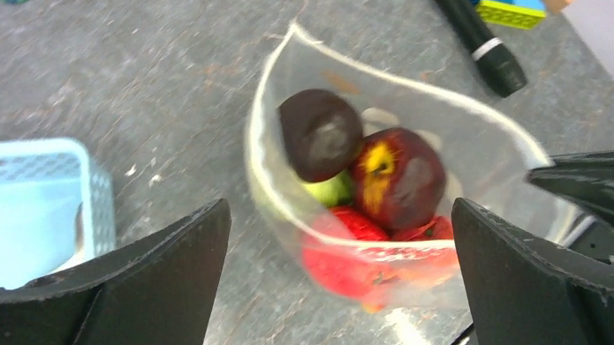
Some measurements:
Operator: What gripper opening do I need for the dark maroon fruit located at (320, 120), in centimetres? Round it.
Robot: 5 centimetres
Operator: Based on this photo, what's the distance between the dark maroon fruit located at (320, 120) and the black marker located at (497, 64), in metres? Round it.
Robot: 0.31 metres
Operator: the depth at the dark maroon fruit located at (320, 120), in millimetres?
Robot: 255 millimetres
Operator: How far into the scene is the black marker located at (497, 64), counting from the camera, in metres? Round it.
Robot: 0.47 metres
